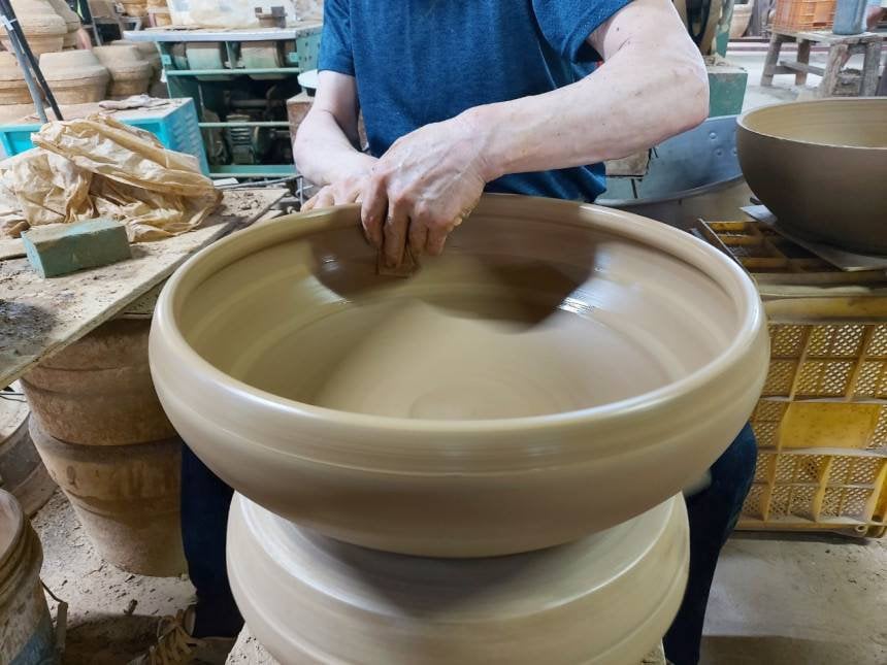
> What length does the green foam block near x=75, y=246 have? In centimetres, please. Tell me briefly.
Roughly 13.8 cm.
> What's the real length of the large clay bowl near x=459, y=373, longest dimension? In centimetres, please. Answer in a sentence.
My estimate is 56.6 cm.
> Tell me how far it is between the green foam block near x=75, y=246 and the large clay bowl near x=459, y=373. In centimetres, please. Tell me briefly.
Around 62.2 cm, point to point.
